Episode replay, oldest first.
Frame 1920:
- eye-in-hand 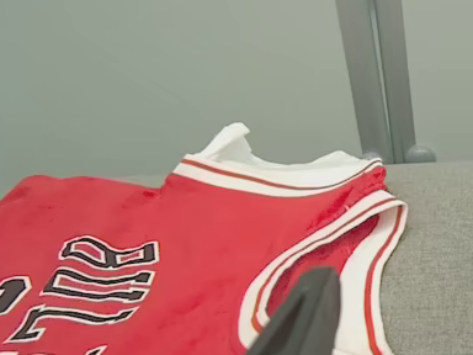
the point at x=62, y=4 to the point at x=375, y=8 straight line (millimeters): 347
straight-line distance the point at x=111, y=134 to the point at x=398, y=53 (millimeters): 373
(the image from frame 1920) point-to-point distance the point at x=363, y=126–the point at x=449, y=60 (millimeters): 134
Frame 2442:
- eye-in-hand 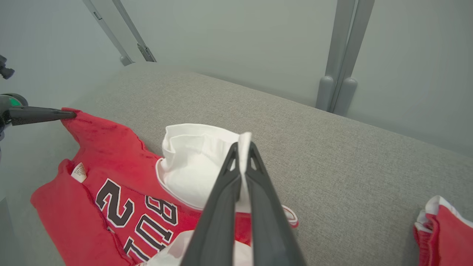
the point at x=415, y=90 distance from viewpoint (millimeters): 435
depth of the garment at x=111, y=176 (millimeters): 278
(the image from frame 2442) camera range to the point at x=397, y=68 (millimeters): 425
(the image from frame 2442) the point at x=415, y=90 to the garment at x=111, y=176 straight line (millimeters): 683
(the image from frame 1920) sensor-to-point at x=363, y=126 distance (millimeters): 757
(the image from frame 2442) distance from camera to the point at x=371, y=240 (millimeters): 185
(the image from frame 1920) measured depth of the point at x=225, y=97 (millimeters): 789
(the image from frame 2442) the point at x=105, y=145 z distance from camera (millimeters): 265
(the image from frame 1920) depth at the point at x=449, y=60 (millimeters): 695
